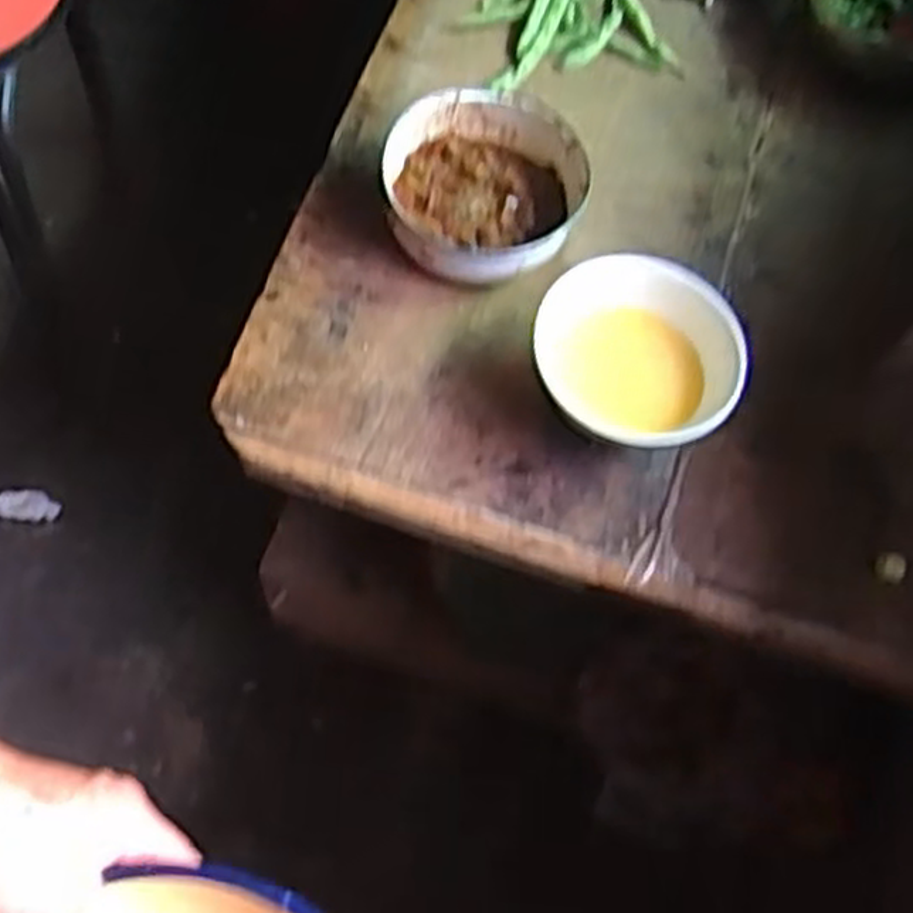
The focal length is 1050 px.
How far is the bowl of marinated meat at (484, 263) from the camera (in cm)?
74.5
